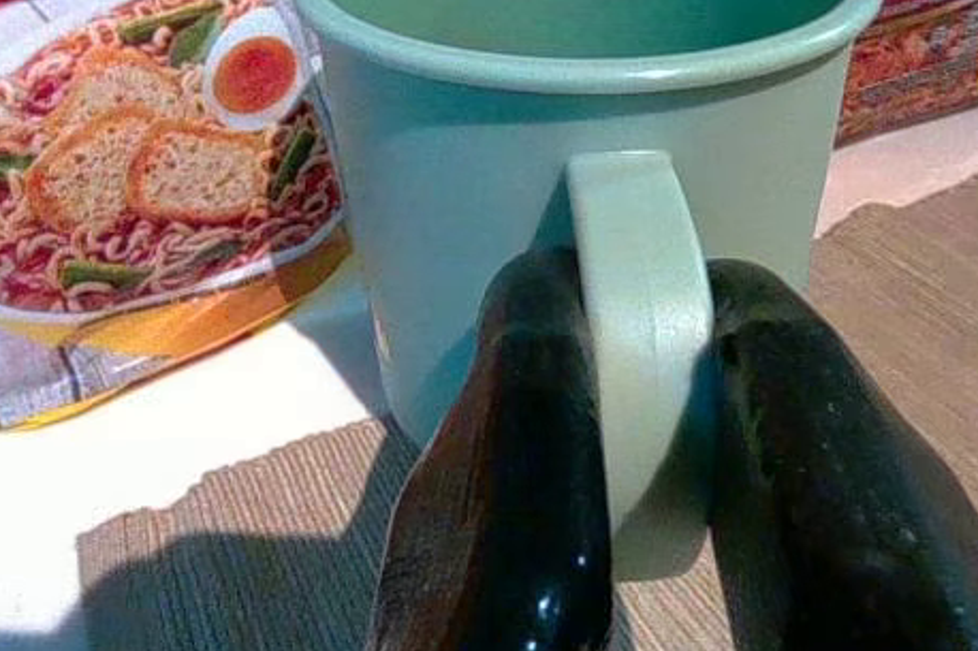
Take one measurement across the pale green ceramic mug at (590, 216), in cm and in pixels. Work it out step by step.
Actual size ≈ 8.2 cm
Edges: (342, 149), (805, 275)
Size in pixels = √((805 − 342)² + (275 − 149)²) = 480 px
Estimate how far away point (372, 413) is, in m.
0.166
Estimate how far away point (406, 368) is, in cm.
15.5
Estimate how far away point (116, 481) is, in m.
0.151
